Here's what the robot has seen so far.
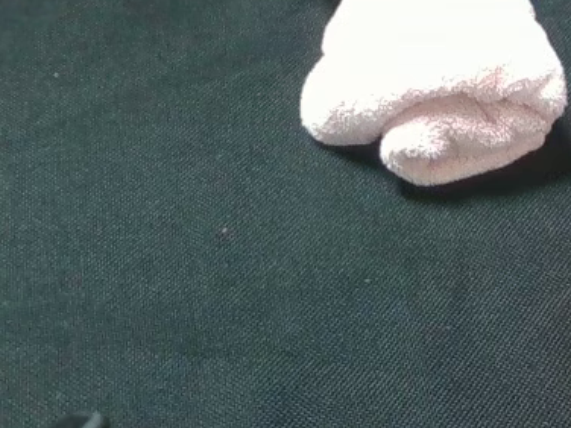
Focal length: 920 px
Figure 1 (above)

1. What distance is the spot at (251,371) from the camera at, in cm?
Around 36.0 cm.
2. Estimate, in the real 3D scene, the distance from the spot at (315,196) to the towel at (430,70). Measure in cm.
Around 7.7 cm.
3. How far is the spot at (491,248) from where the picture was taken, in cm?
Around 38.0 cm.
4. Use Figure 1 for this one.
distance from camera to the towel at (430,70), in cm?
Around 36.0 cm.
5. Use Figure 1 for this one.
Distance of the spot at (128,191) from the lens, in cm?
Around 41.0 cm.
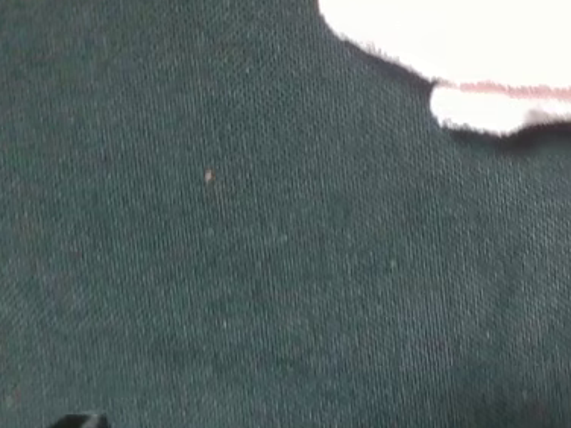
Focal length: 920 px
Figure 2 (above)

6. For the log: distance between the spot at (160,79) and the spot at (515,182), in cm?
Around 11.9 cm.
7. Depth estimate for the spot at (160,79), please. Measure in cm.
Around 30.1 cm.
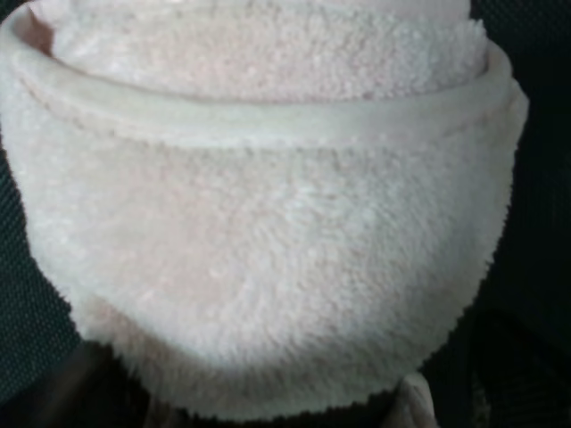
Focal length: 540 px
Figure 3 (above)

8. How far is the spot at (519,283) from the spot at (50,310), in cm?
Around 13.3 cm.
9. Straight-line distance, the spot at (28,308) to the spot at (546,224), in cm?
Around 14.6 cm.
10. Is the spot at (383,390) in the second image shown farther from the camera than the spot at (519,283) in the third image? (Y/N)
Y.
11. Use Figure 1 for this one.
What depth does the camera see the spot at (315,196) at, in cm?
Around 40.2 cm.
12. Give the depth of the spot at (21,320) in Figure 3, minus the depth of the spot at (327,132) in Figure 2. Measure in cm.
-14.2 cm.
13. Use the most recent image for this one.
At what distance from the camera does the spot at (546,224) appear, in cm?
Around 14.9 cm.
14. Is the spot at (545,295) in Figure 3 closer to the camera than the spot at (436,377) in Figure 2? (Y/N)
Y.
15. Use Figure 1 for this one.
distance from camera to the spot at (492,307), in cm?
Around 36.6 cm.
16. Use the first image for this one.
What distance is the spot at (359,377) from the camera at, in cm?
Around 35.5 cm.
